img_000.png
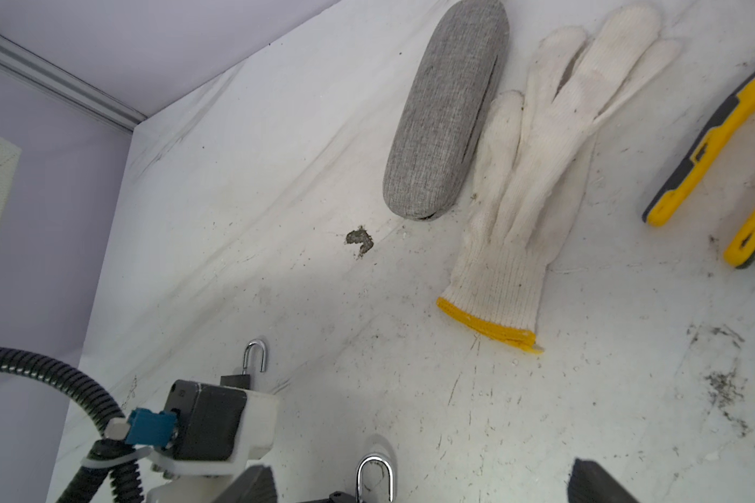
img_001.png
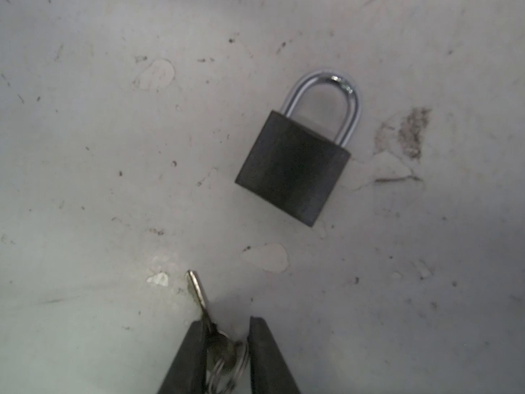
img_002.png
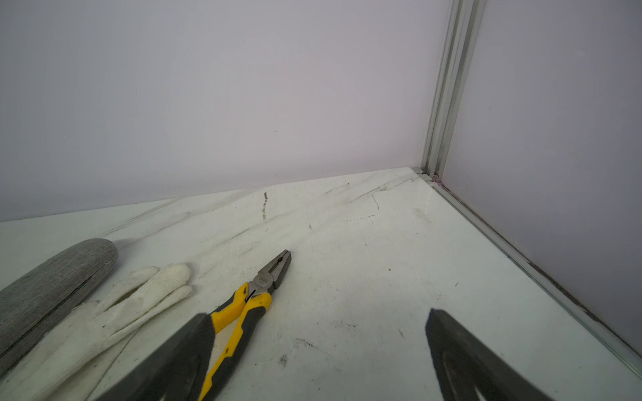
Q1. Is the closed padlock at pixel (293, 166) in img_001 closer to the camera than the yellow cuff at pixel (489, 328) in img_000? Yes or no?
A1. yes

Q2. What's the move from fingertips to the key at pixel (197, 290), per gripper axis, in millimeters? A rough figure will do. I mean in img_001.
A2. 11 mm left / 9 mm up / 11 mm forward

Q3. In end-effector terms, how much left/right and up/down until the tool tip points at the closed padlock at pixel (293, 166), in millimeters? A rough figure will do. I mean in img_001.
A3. 24 mm right / 57 mm up

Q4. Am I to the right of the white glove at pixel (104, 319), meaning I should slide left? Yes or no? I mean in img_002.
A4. yes

